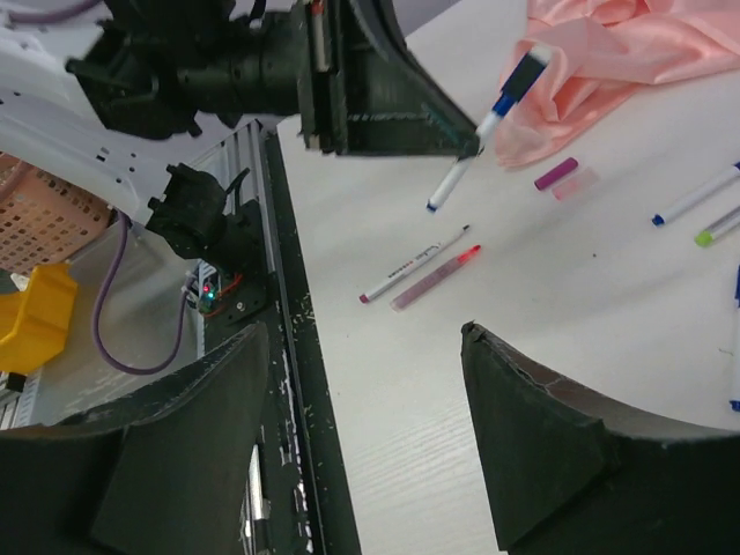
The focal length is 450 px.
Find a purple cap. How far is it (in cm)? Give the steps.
Position in the image: (561, 170)
Edge pixels: (537, 186), (575, 161)
Apparent size = √((575 − 537)² + (186 − 161)²) = 45 px
True size ≈ 4.2 cm
Depth = focal length × true size ÷ apparent size = 450 × 4.2 ÷ 45 = 42.0 cm
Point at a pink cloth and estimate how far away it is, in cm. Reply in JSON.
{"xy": [615, 46], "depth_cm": 45.2}
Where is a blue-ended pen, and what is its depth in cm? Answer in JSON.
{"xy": [535, 60], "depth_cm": 22.9}
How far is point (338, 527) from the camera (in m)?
0.379
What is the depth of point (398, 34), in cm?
26.3
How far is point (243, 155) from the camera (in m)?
0.750
